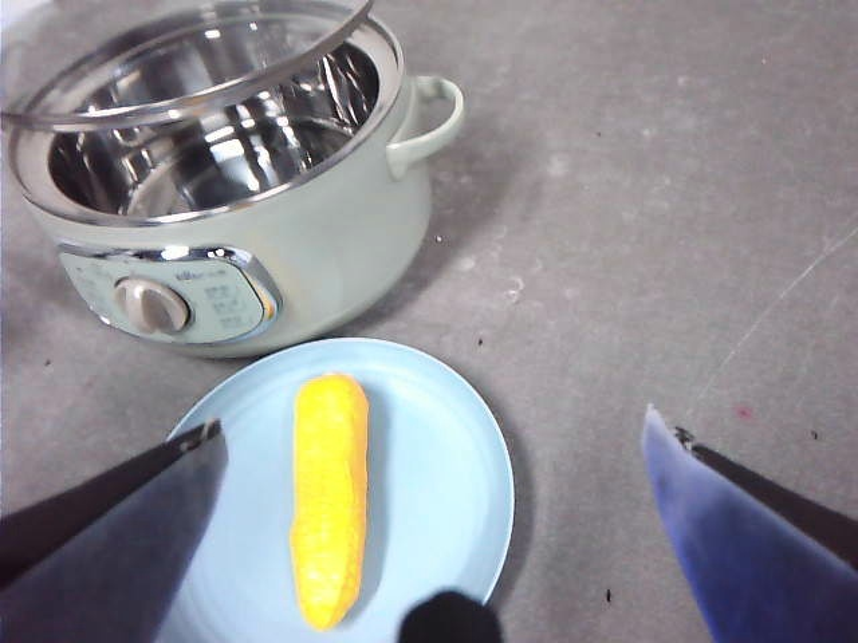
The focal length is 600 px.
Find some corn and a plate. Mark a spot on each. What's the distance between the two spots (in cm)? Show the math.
Corn: at (331, 407), depth ≈ 33.1 cm
Plate: at (439, 525), depth ≈ 32.0 cm
Difference in the image plane ≈ 8.4 cm
Depth difference = 33.1 - 32.0 = 1.1 cm
Distance = √(difference in the image plane² + depth difference²) = √(8.4² + 1.1²) = 8.5 cm
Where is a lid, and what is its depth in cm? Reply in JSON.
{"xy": [136, 39], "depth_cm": 41.5}
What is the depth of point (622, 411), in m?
0.354
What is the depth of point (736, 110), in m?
0.514
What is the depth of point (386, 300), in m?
0.426
